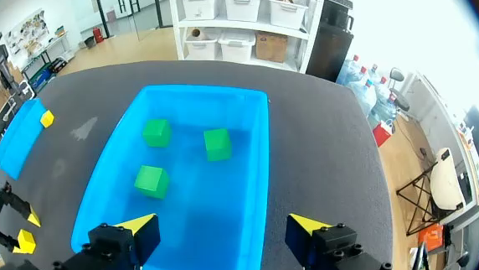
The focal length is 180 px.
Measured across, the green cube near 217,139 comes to three centimetres.
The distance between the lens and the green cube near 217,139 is twenty-one centimetres.
